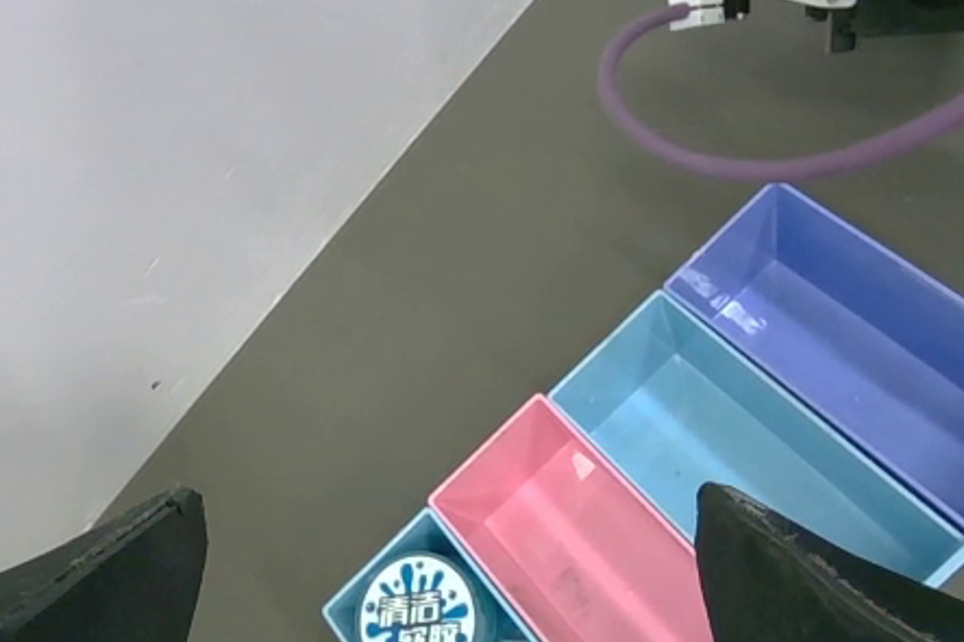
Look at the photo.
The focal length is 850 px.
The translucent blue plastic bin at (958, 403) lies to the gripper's right.
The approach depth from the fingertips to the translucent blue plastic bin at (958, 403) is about 17.2cm.
